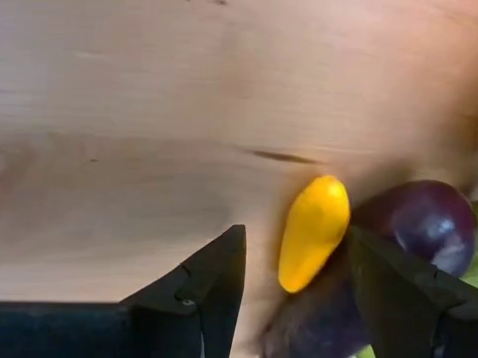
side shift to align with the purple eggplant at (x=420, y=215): 5 cm to the right
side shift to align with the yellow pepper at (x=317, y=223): 1 cm to the right
